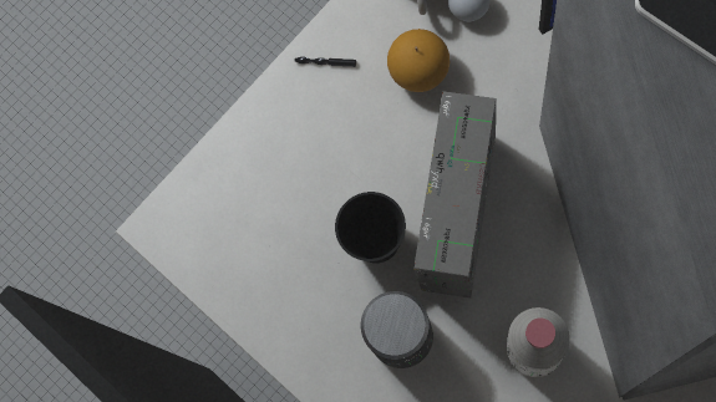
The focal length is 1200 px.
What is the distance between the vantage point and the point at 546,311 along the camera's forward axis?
1275mm

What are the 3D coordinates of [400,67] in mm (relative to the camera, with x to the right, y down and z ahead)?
(50, -157, 1412)

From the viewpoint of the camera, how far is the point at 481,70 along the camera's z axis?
4.805ft

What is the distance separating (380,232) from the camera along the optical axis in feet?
4.684

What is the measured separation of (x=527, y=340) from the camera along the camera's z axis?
124.1 centimetres

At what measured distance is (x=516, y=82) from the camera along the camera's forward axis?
145.6 centimetres

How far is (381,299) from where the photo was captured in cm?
130.2

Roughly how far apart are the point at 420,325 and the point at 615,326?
0.206 metres

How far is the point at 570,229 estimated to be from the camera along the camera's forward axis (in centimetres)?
139.7

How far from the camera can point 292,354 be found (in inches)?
55.51

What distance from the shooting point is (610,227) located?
3.598 ft

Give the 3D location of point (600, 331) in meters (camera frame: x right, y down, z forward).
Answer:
(0.276, 0.149, 1.368)

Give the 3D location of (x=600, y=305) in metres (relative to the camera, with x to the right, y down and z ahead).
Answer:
(0.264, 0.114, 1.309)
